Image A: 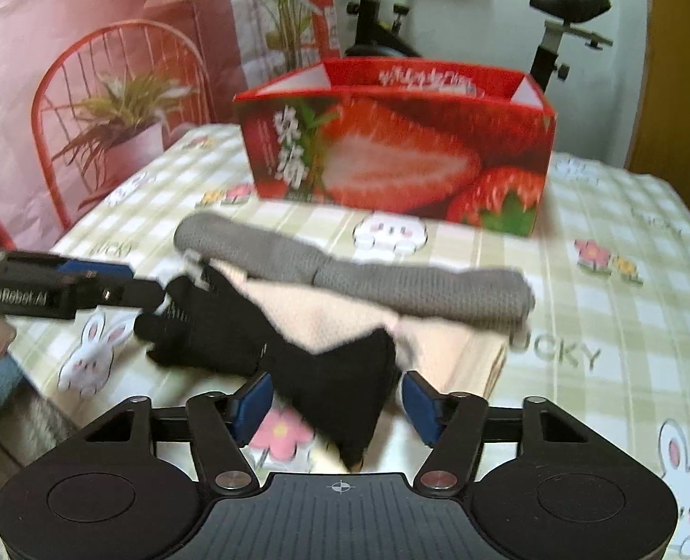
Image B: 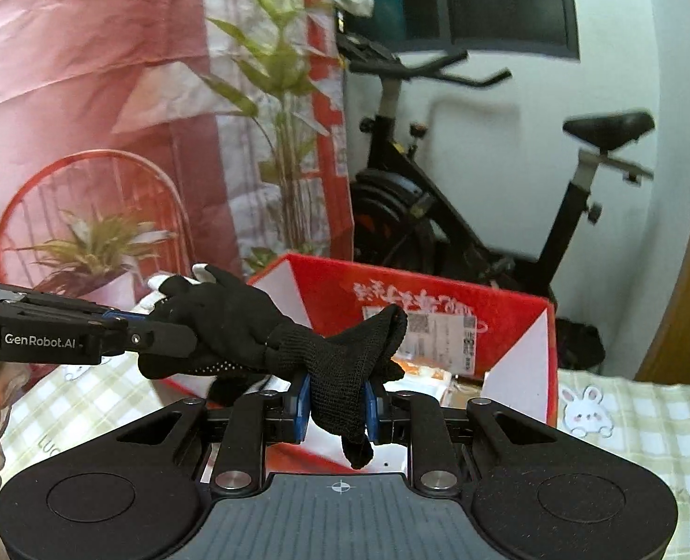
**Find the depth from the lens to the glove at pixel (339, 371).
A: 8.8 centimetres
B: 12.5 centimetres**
B

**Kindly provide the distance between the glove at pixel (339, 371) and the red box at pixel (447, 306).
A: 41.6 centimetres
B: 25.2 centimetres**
B

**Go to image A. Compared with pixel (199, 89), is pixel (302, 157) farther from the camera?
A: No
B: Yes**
A

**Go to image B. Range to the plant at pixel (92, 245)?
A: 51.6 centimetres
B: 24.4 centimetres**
A

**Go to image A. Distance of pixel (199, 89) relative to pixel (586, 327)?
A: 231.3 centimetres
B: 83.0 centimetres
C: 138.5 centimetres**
B

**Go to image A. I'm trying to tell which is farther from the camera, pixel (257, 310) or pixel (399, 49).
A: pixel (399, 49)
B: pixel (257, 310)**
A

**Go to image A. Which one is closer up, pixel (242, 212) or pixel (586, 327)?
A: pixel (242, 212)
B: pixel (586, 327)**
B

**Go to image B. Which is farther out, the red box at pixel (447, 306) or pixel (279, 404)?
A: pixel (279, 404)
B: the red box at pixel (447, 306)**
B

